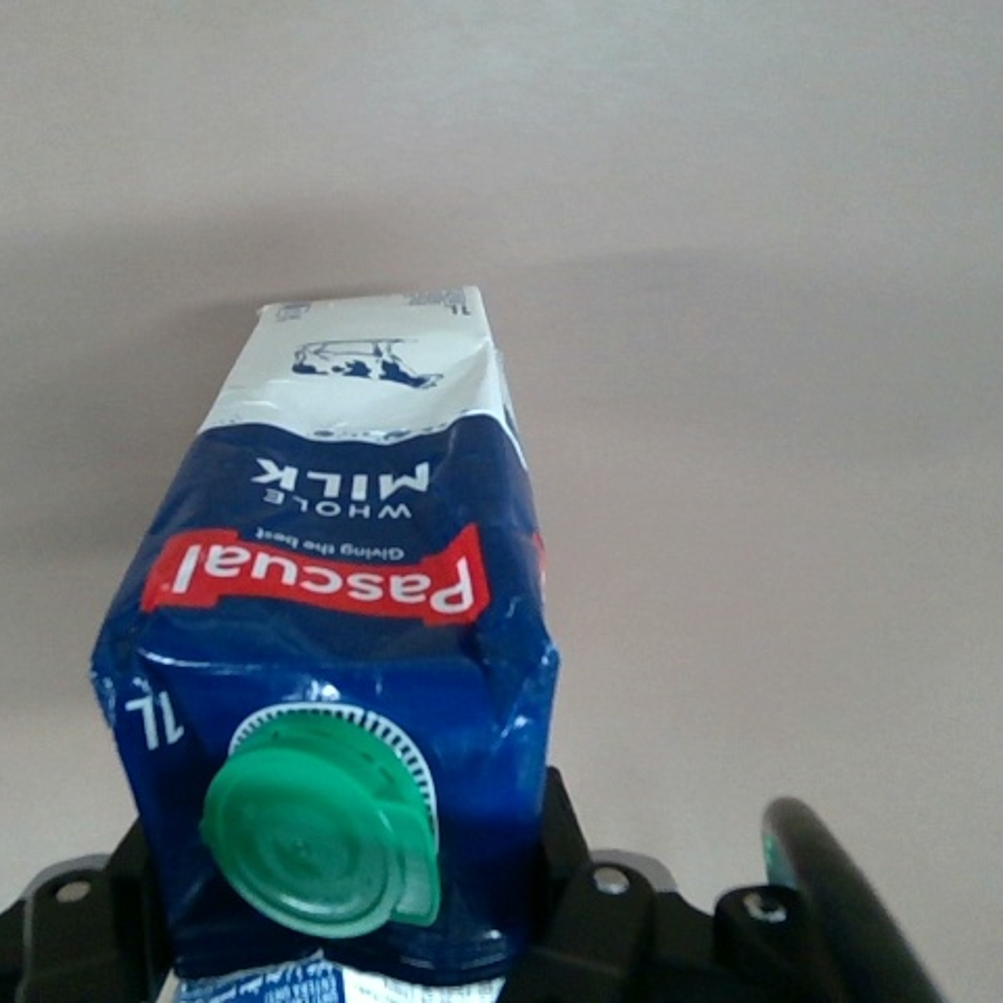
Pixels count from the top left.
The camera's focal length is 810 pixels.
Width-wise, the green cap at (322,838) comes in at 0.032 m.
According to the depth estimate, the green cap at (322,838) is 0.108 m from the camera.
